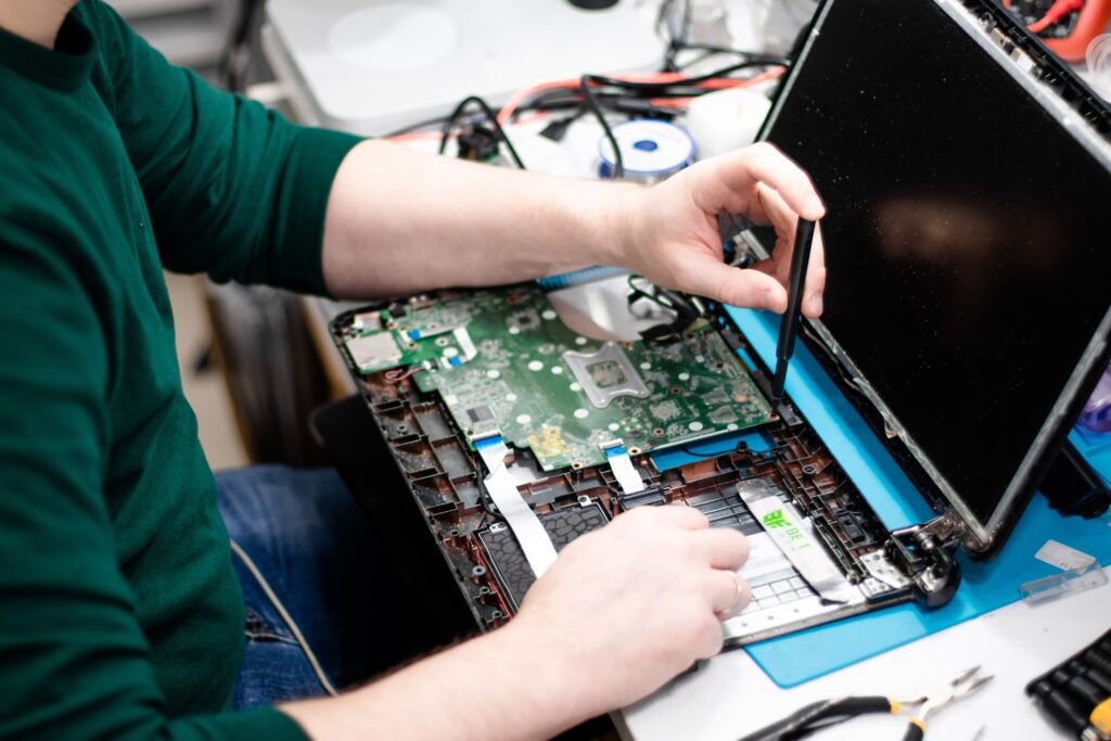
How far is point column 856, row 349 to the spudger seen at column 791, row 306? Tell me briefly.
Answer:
Somewhere around 5.4 cm.
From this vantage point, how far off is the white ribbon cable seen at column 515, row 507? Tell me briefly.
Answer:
I'd say 89.4 cm.
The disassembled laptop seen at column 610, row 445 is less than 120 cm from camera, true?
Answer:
yes
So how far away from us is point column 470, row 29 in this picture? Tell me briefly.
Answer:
The camera is 125.1 cm from point column 470, row 29.
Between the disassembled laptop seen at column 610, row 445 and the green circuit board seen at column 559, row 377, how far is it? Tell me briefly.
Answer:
Close to 7.0 cm.
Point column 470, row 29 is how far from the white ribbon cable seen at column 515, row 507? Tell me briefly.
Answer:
It's about 50.7 cm.
